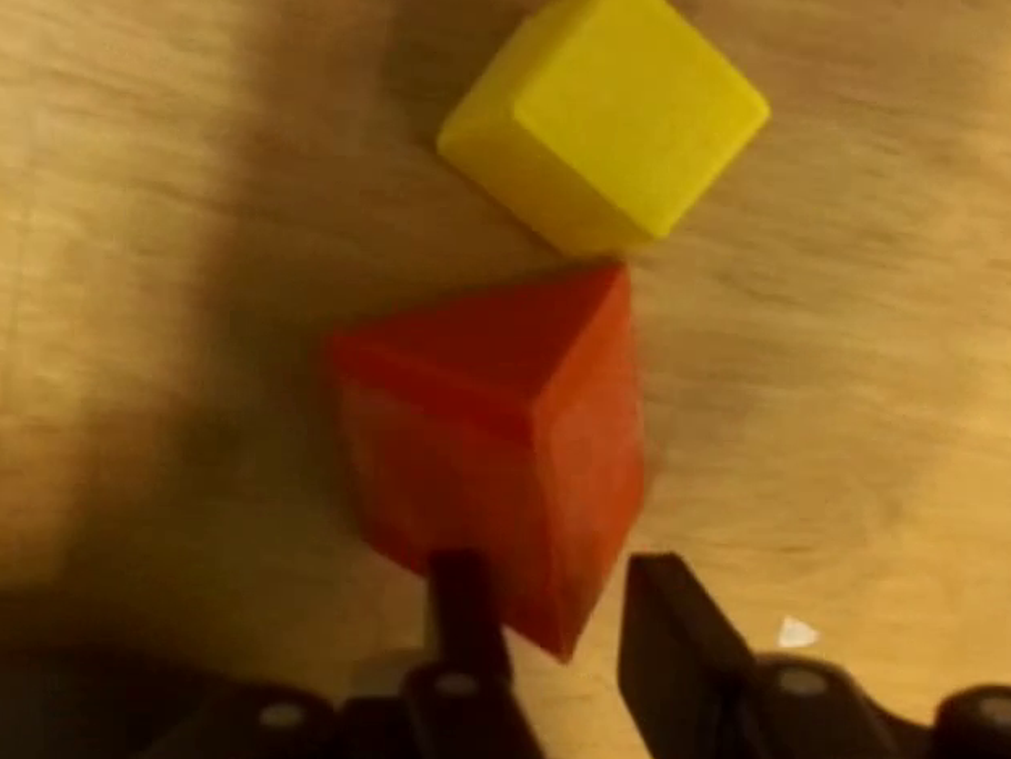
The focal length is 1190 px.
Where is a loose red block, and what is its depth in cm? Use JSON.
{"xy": [448, 465], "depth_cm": 16.0}
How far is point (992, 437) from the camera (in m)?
0.20
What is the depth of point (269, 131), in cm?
16.1
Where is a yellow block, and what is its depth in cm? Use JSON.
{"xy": [626, 112], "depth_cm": 14.0}
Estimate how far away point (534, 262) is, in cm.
17.4
